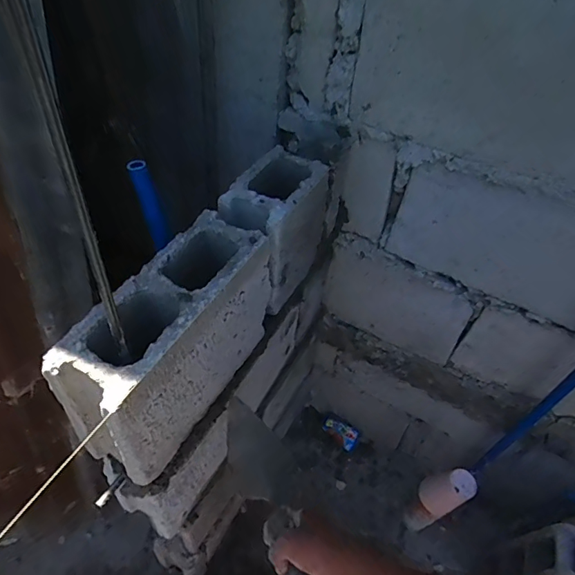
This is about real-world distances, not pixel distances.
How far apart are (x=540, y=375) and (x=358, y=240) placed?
1.347ft

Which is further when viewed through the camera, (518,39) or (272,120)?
(272,120)

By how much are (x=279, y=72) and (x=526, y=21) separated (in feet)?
1.136

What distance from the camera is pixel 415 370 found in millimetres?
983

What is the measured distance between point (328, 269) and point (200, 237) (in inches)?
16.39

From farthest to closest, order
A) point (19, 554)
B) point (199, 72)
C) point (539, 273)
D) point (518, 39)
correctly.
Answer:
point (19, 554), point (199, 72), point (539, 273), point (518, 39)

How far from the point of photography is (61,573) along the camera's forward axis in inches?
41.01

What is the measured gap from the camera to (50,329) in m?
0.728

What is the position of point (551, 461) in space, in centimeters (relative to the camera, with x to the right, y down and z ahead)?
(53.9, 35.6, 94.1)

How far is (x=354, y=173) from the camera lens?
0.770 m

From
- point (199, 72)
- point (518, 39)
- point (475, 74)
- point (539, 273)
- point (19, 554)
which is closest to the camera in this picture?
point (518, 39)

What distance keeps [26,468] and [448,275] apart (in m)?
0.880

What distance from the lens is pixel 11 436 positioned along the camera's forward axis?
840 millimetres

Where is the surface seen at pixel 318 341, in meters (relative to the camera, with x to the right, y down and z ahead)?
(0.075, 0.128, 1.096)

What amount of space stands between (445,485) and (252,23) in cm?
92.8

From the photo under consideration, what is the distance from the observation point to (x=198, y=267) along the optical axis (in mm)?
566

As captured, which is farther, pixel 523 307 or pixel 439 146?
pixel 523 307

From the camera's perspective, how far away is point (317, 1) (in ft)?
2.068

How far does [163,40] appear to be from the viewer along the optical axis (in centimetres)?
78.7

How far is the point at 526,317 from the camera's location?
2.539 feet

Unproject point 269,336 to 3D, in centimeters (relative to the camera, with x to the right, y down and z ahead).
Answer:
(-2.9, 7.7, 72.9)

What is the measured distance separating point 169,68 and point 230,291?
51.4 cm

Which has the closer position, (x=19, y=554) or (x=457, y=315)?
(x=457, y=315)
